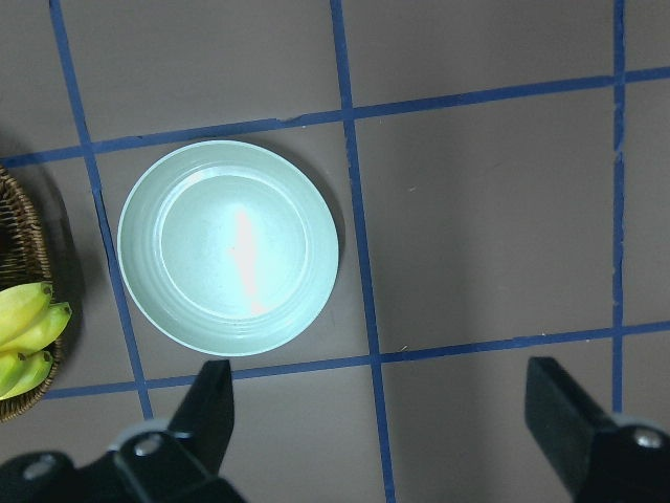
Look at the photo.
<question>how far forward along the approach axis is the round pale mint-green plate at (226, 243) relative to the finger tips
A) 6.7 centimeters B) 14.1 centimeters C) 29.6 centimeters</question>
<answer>C</answer>
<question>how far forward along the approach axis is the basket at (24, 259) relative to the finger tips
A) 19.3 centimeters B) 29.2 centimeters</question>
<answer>B</answer>
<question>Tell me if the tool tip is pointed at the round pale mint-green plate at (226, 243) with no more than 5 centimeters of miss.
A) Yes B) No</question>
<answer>B</answer>
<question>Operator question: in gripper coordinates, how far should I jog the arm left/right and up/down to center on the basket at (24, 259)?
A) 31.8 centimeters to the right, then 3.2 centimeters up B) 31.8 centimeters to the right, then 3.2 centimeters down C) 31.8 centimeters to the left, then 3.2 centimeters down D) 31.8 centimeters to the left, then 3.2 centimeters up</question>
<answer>C</answer>
